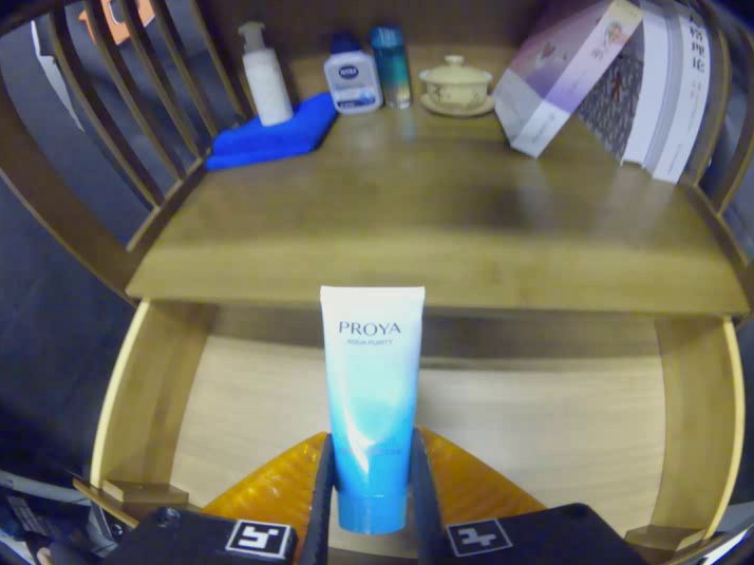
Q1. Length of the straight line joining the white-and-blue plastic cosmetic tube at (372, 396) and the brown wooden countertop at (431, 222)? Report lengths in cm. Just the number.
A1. 15.7

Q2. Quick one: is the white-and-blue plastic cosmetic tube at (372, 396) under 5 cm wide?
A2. yes

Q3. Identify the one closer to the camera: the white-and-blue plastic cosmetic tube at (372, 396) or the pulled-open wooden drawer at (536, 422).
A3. white-and-blue plastic cosmetic tube

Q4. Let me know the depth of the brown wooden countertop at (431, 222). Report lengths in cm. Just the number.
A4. 23.1

